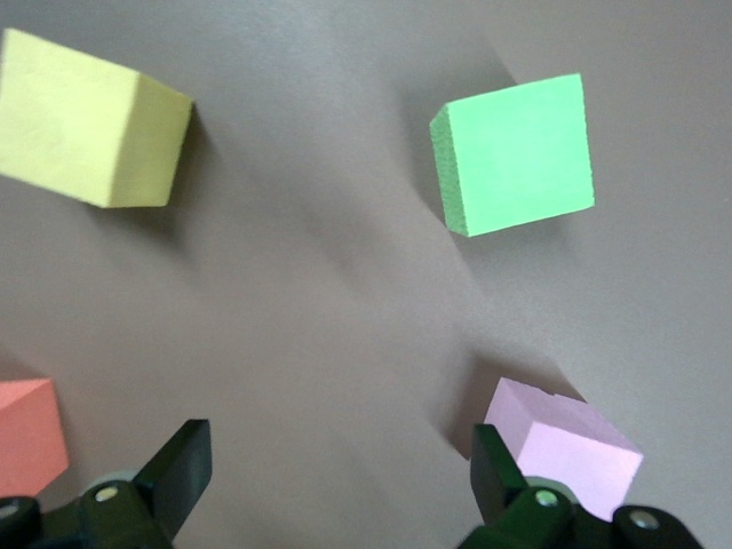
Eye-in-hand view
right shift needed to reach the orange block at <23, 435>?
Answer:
no
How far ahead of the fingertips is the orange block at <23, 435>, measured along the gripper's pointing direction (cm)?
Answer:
9.2
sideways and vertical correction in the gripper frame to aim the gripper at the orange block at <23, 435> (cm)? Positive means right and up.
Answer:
(-19.4, -3.8)
